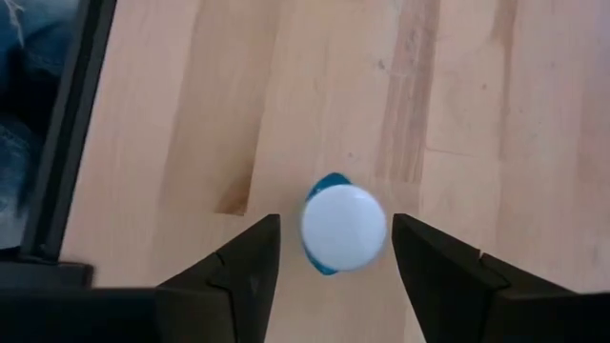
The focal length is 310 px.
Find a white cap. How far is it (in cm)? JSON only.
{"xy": [344, 232], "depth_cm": 8.1}
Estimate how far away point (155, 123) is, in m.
0.174
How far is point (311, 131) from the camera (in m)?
0.179
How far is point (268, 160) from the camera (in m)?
0.176
